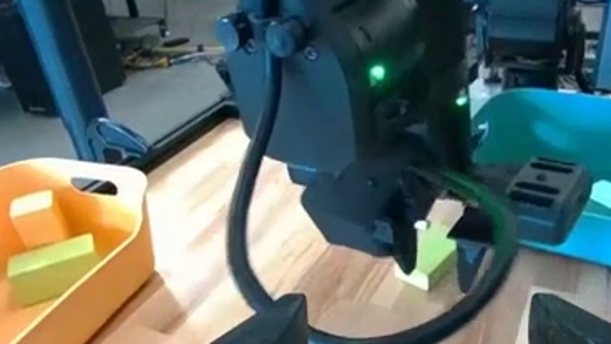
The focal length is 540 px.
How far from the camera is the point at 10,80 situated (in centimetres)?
328.8

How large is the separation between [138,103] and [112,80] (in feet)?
1.354

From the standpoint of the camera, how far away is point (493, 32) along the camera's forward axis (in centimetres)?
48.8

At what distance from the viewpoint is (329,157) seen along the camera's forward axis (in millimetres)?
211

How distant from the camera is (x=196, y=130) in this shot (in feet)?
2.207

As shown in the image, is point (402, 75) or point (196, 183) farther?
point (196, 183)

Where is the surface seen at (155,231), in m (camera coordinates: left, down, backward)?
(0.133, 0.055, -0.502)

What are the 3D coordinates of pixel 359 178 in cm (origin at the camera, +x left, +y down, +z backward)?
(-2.6, 0.3, -25.7)

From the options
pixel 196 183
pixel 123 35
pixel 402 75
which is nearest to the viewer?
pixel 402 75

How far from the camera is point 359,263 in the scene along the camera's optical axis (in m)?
0.420

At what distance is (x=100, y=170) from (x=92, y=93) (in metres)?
1.602

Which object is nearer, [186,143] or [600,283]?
[600,283]

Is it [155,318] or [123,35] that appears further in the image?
[123,35]

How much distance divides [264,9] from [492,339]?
250 millimetres

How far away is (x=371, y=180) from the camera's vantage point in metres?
0.254

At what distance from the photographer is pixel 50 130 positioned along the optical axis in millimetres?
3128

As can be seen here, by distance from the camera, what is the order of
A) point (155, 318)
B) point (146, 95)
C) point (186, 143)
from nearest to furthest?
point (155, 318)
point (186, 143)
point (146, 95)

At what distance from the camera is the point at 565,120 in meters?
0.450

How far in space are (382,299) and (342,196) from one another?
0.150 meters

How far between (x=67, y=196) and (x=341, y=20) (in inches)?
13.83

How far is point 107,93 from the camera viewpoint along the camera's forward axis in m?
3.433

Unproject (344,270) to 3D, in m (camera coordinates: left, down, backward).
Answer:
(-0.031, 0.076, -0.415)

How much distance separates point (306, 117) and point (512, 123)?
322 millimetres
